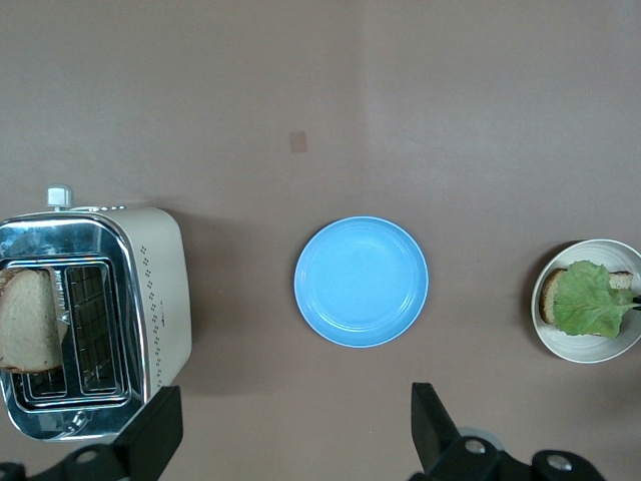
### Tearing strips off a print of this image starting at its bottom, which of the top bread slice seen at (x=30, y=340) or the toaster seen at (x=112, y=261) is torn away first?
The top bread slice

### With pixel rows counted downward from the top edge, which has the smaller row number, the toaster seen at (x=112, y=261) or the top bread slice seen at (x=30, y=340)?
The toaster

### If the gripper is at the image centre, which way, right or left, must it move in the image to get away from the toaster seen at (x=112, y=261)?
Right

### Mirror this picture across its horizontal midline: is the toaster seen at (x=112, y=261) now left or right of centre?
Left

